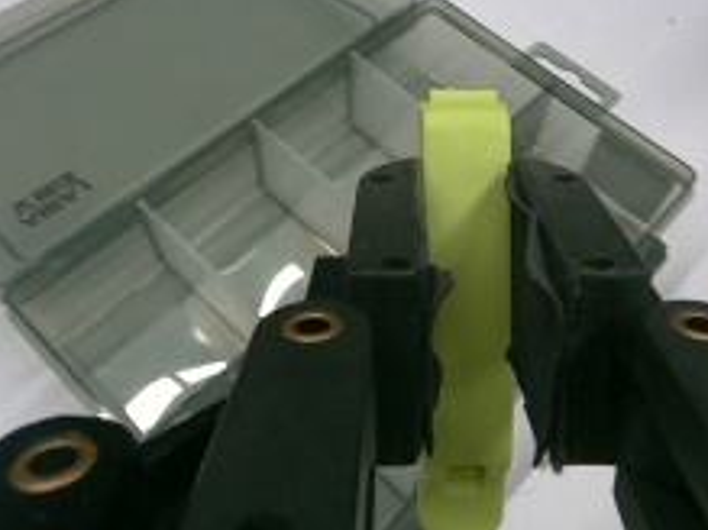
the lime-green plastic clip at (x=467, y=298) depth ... 98 mm
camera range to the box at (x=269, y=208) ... 278 mm
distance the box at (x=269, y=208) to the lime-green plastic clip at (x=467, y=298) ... 188 mm
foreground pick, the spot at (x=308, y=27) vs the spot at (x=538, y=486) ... the spot at (x=538, y=486)
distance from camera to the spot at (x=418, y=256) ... 80 mm
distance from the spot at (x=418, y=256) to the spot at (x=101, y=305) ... 202 mm
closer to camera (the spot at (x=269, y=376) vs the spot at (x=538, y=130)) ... the spot at (x=269, y=376)
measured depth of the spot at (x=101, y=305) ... 257 mm
